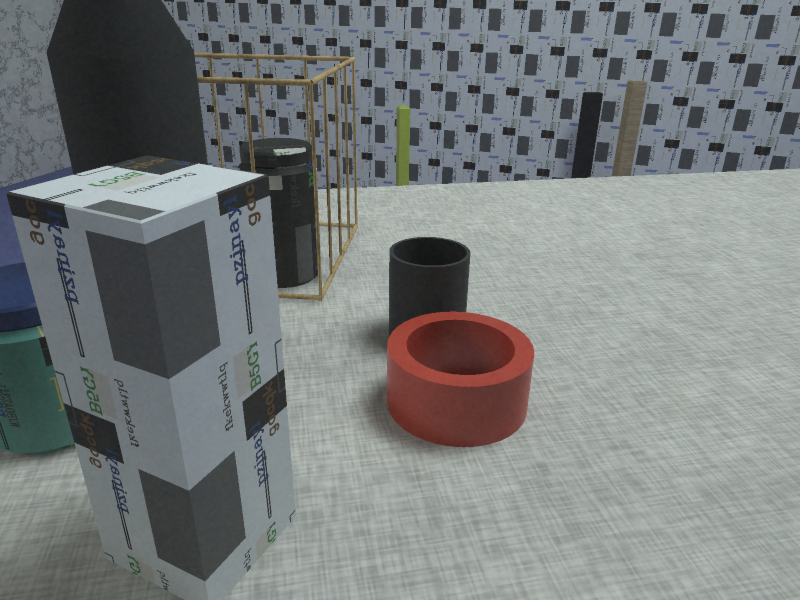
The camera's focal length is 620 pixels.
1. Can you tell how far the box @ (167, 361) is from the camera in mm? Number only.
236
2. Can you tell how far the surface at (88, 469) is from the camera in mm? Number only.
296
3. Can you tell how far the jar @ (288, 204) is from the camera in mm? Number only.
586
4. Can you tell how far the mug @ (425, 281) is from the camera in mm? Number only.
490
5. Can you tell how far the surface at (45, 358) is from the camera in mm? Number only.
370
